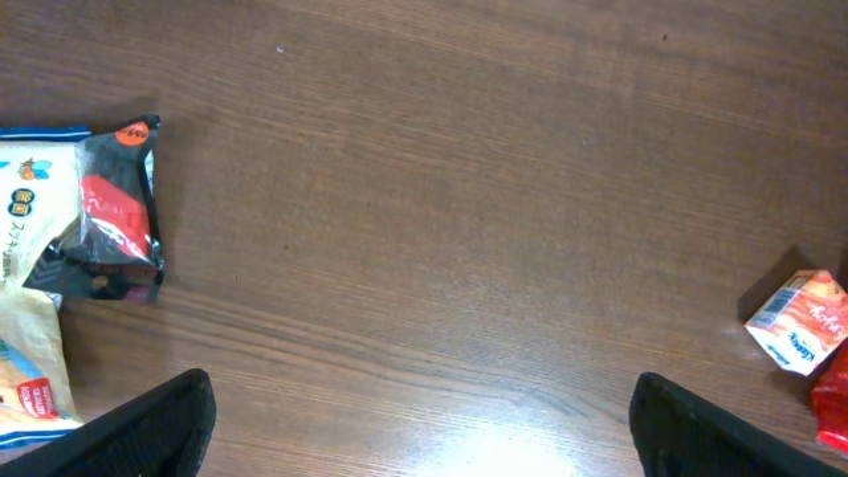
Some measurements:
the snack bag near (796, 326) distance from fingertips (metres): 0.416
